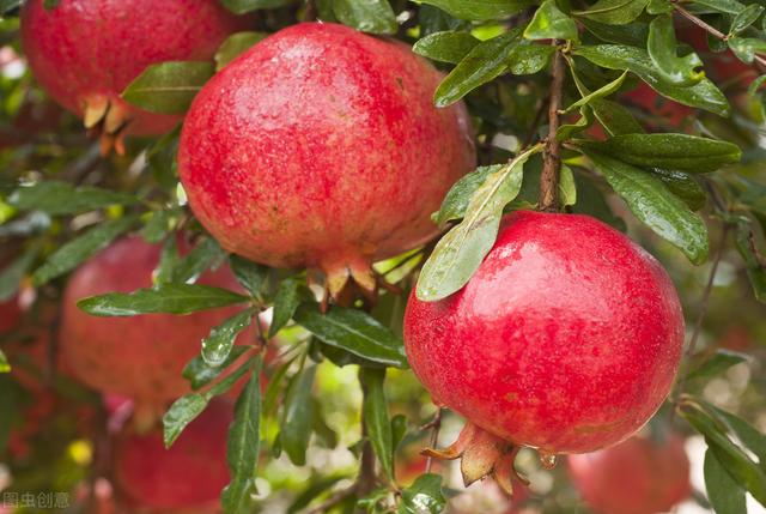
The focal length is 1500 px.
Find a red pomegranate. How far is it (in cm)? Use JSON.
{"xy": [322, 152], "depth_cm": 45.7}
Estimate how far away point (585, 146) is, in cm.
44.0
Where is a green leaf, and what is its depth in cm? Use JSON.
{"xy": [160, 301], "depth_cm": 50.4}
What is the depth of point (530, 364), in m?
0.404
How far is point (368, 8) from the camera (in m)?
0.492
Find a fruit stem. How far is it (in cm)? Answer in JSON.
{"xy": [552, 139], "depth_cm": 43.8}
